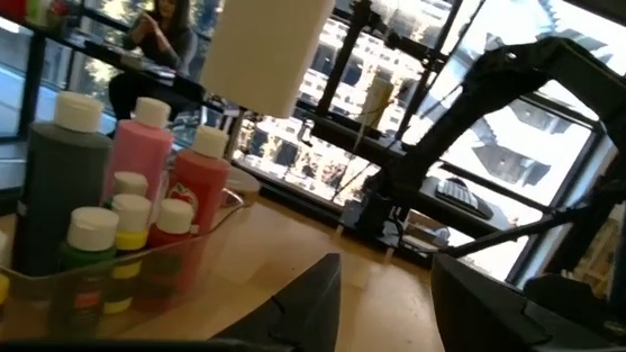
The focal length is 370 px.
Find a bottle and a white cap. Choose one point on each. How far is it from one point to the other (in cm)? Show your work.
Bottle: at (70, 150), depth: about 25.7 cm
White cap: at (94, 220), depth: about 24.8 cm
Difference across the image: about 5.6 cm
Depth difference = 25.7 - 24.8 = 0.9 cm
Distance = sqrt(difference across the image^2 + depth difference^2) = sqrt(5.6^2 + 0.9^2) = 5.7 cm
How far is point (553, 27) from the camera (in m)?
3.018
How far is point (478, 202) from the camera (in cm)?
127.8
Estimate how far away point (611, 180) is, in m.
0.636
